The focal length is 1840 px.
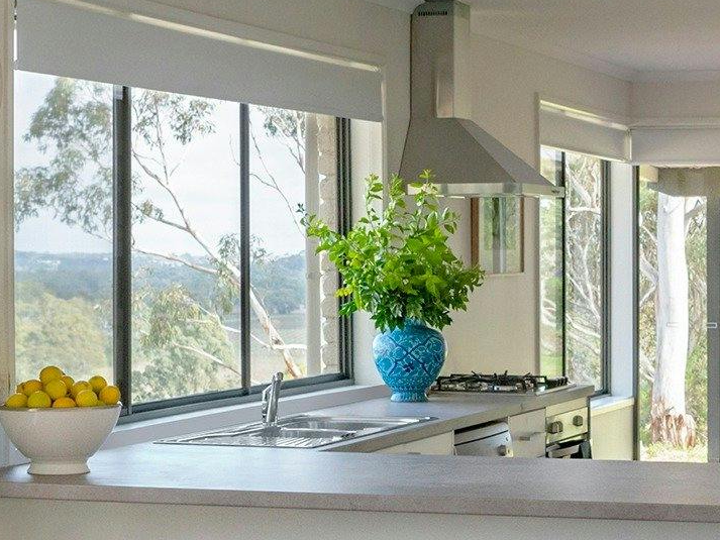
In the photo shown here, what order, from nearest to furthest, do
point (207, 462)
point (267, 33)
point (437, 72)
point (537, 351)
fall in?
1. point (207, 462)
2. point (267, 33)
3. point (437, 72)
4. point (537, 351)

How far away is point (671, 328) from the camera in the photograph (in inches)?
396

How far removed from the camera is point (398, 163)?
6.75 m

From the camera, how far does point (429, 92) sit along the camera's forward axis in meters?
6.88

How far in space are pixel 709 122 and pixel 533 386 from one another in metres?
3.42

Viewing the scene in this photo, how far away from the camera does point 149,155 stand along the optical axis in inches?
220

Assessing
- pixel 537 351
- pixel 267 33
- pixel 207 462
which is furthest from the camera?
pixel 537 351

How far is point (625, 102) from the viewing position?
390 inches

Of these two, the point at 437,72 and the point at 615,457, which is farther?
the point at 615,457

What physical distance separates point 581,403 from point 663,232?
10.1 ft

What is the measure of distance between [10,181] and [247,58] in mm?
1324

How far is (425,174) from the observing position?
6.51m

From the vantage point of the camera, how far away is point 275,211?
6331mm

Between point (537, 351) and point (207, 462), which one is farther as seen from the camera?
point (537, 351)

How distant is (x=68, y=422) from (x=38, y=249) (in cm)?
82

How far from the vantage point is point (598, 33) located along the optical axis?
8.01m

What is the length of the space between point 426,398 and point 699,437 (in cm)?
394

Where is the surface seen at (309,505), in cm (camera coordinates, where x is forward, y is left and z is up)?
(401, 11, -51)

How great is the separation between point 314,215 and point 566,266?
2.92 metres

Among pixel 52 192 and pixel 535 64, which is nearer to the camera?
pixel 52 192

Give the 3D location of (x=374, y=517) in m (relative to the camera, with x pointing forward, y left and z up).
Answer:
(4.21, -0.03, -0.57)

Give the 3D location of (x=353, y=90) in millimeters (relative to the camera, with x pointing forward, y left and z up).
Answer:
(6416, 23, 626)

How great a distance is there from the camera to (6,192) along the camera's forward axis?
14.8 ft
